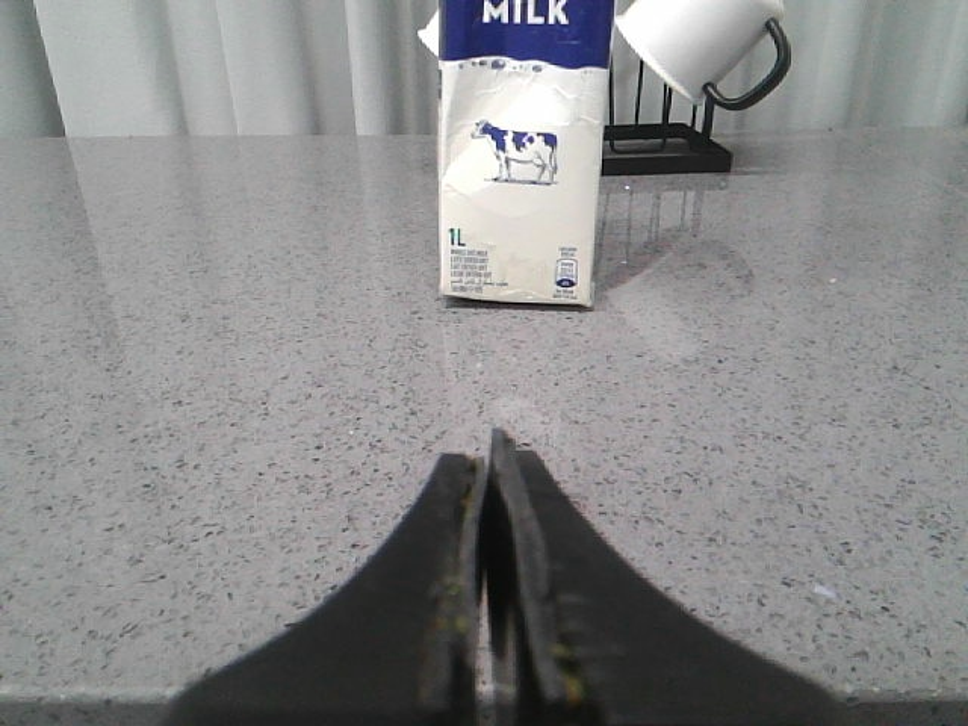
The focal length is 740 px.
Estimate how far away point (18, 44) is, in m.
0.720
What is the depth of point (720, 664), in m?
0.063
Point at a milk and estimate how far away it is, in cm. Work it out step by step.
Pixel: (522, 61)
Endpoints: (439, 151), (601, 152)
Apparent size = sqrt((601 - 439)**2 + (152 - 151)**2) = 162 px
Real size ~ 7.2 cm
Distance from the camera = focal length * real size / apparent size = 740 * 7.2 / 162 = 32.9 cm
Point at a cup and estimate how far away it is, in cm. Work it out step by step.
Pixel: (690, 41)
Endpoints: (639, 55), (790, 55)
Apparent size = 790 - 639 = 151 px
Real size ~ 10.3 cm
Distance from the camera = focal length * real size / apparent size = 740 * 10.3 / 151 = 50.5 cm
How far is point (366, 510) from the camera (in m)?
0.229
